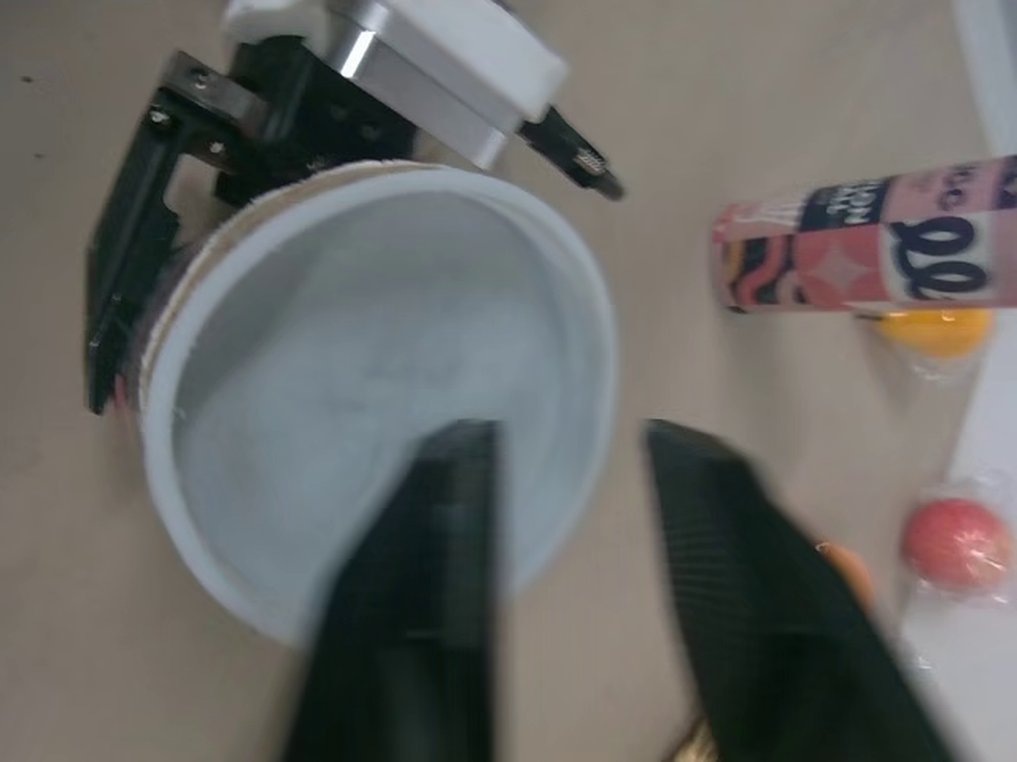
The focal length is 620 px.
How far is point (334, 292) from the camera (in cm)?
10.9
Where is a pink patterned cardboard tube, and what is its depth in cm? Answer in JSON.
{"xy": [919, 238], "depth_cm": 26.2}
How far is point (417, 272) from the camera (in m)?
0.115
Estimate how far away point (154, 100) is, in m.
0.116
